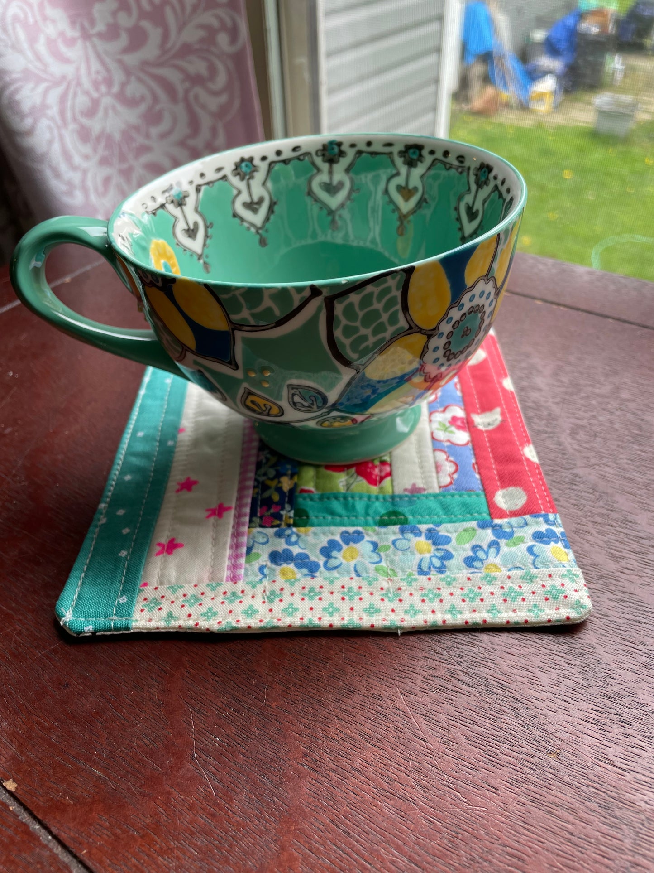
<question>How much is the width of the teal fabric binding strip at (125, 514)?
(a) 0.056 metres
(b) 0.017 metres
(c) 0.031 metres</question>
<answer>b</answer>
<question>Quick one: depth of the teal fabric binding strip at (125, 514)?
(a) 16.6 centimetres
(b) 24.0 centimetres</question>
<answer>b</answer>
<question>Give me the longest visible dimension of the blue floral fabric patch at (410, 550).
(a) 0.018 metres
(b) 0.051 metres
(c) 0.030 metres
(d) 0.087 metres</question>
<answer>d</answer>
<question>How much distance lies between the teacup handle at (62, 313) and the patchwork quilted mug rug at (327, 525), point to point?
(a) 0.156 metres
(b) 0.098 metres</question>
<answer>b</answer>
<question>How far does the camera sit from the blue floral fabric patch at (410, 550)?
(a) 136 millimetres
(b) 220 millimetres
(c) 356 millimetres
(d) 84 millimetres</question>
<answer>b</answer>
